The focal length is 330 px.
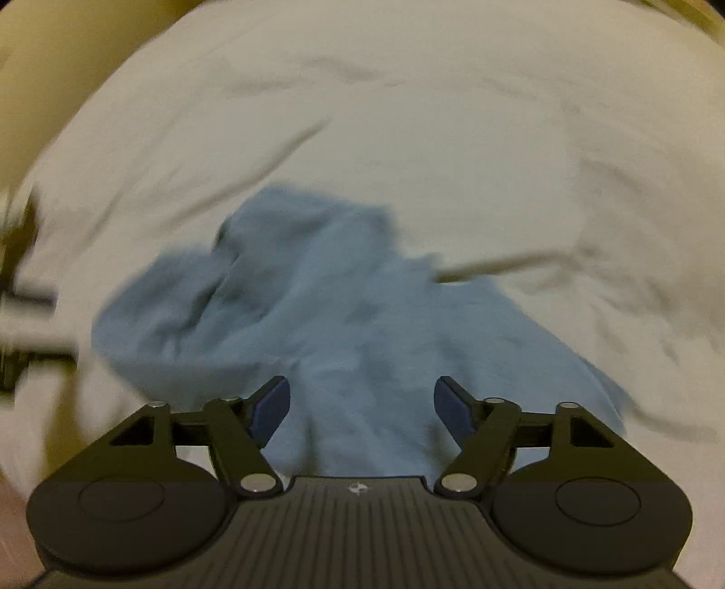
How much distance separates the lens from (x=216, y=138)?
37.9 cm

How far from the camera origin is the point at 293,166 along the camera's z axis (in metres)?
0.333

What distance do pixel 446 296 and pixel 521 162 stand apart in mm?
180

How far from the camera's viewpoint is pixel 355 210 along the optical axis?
29.2cm

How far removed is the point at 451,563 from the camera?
3.7 cm

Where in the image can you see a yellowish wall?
(55, 68)

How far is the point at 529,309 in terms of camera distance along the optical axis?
0.248m

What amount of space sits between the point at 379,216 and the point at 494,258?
10.7cm

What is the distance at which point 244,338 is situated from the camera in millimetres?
229

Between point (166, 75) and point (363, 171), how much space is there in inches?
20.97

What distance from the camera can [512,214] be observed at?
0.281 meters

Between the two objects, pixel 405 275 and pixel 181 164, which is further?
pixel 181 164

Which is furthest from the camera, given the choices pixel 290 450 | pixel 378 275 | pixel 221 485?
pixel 378 275

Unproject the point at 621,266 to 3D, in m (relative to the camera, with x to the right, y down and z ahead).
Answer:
(0.261, -0.040, 0.252)

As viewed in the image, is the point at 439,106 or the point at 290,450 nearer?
the point at 290,450

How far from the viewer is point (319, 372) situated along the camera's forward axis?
0.700ft

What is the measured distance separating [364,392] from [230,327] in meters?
0.110

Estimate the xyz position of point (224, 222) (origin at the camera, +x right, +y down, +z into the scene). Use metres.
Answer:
(-0.132, -0.084, 0.309)
